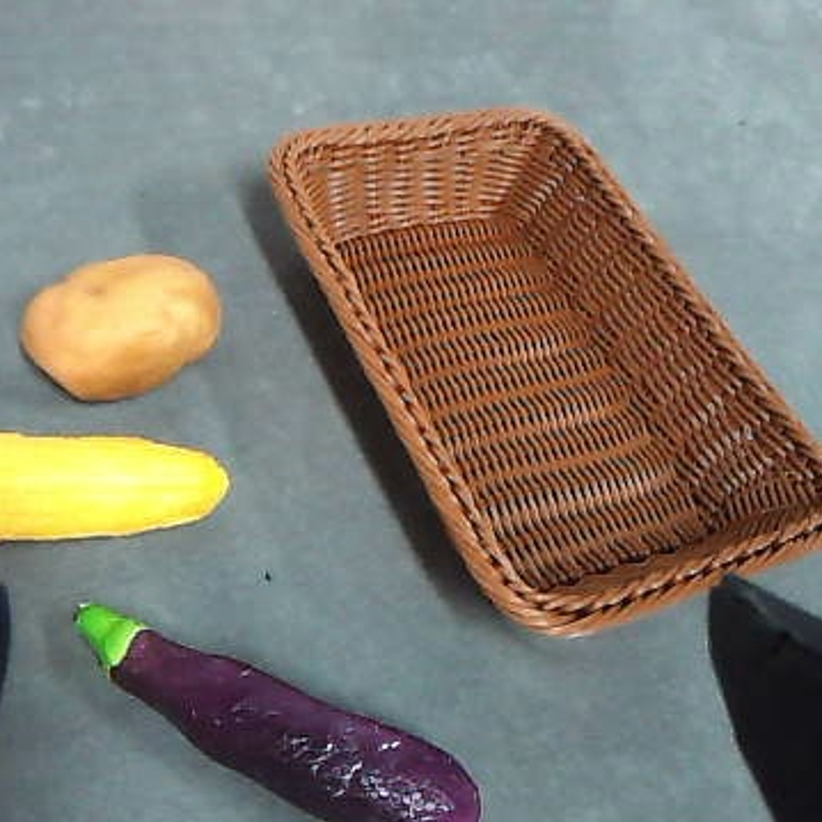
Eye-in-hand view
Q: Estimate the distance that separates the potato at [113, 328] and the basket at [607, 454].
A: 25.3 cm
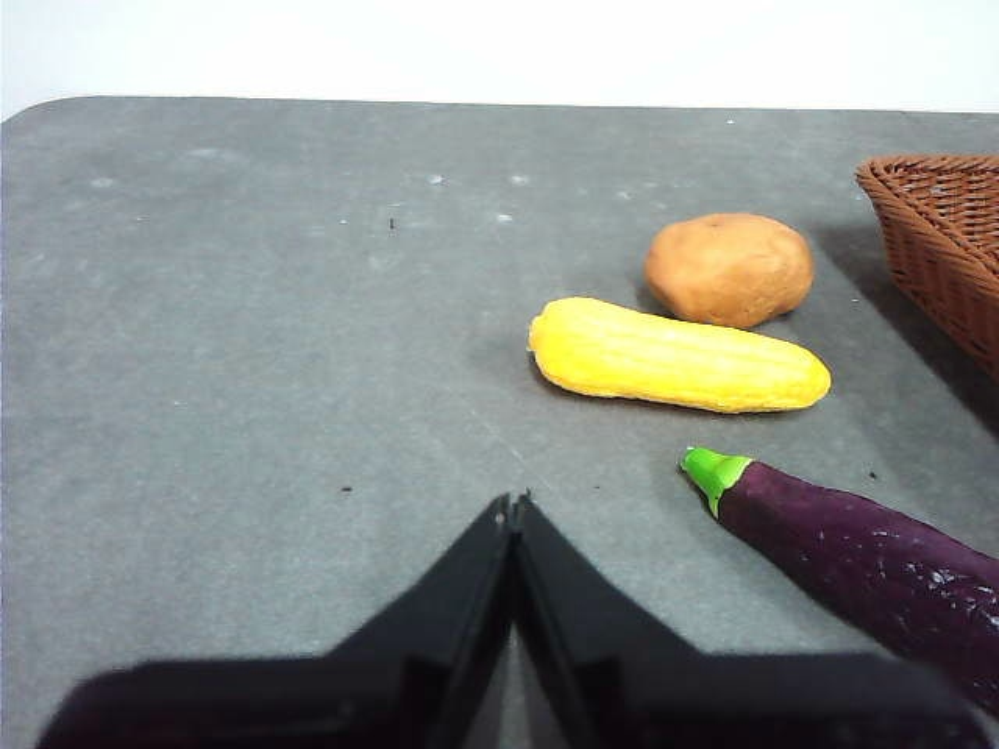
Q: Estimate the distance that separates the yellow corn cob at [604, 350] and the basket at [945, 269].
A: 18.0 cm
